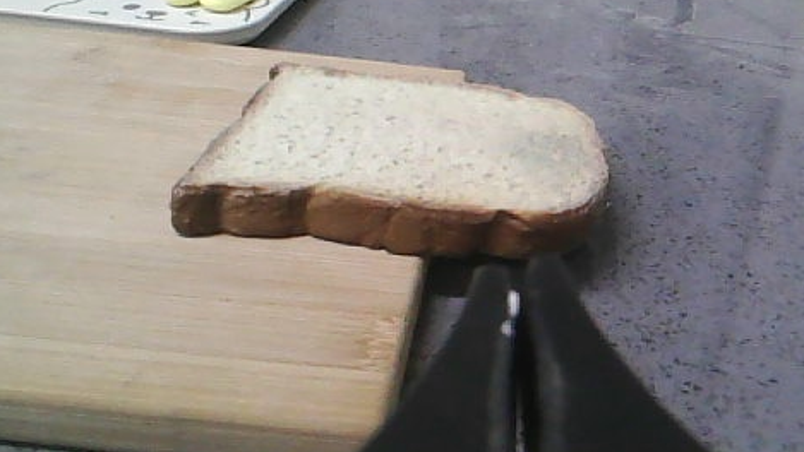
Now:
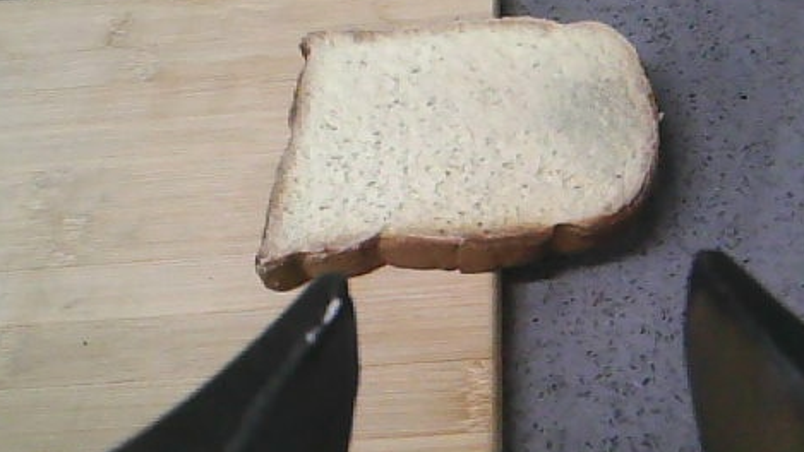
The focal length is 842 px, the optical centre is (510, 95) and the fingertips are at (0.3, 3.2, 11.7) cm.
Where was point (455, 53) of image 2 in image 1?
[420, 96]
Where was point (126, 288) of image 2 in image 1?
[15, 209]
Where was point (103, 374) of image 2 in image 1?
out of view
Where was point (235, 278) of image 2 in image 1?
[138, 220]
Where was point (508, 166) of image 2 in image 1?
[456, 168]
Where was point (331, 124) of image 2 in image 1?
[286, 116]
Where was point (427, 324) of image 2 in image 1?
[340, 283]
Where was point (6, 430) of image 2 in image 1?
out of view
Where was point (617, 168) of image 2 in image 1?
[565, 187]
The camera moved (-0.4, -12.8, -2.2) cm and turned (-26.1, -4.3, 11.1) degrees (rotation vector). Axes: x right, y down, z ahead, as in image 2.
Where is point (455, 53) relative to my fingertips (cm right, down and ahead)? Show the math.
Same point in image 1: (420, 96)
Lens distortion: small
With the camera's turn undone = (420, 96) rotated by (26.1, 4.3, -11.1) degrees = (440, -299)
Disparity in y = -299 - 53 = -352 px
Pixels from centre = -299 - 95 = -394 px
Depth = (focal length * move down - pixels from centre * move ahead) / disparity = (842 * (-12.8) - (-394) * (-2.2)) / (-352) = (-10777.6 - 866.8) / (-352) = -11644.4 / (-352) = 33.1 cm
Right of the camera = (x - centre x) * depth / focal length = (455 - 510) * 33.1 / 842 = -2.2 cm
Down from the camera = (y - centre y) * depth / focal length = (53 - 95) * 33.1 / 842 = -1.7 cm
Offset = (right, down, depth) - fingertips = (-2.2, -1.7, 33.1) - (0.3, 3.2, 11.7) = (-2.5, -4.9, 21.4) cm
Would closing now pinch that exact spot? no
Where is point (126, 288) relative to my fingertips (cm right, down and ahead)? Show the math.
Same point in image 1: (15, 209)
Lens distortion: small
With the camera's turn undone = (15, 209) rotated by (26.1, 4.3, -11.1) degrees = (82, -91)
Disparity in y = -91 - 288 = -379 px
Pixels from centre = -91 - 95 = -186 px
Depth = (focal length * move down - pixels from centre * move ahead) / disparity = (842 * (-12.8) - (-186) * (-2.2)) / (-379) = (-10777.6 - 409.2) / (-379) = -11186.8 / (-379) = 29.5 cm
Right of the camera = (x - centre x) * depth / focal length = (126 - 510) * 29.5 / 842 = -13.5 cm
Down from the camera = (y - centre y) * depth / focal length = (288 - 95) * 29.5 / 842 = 6.8 cm
Offset = (right, down, depth) - fingertips = (-13.5, 6.8, 29.5) - (0.3, 3.2, 11.7) = (-13.8, 3.6, 17.8) cm
Would closing now pinch that exact spot? no
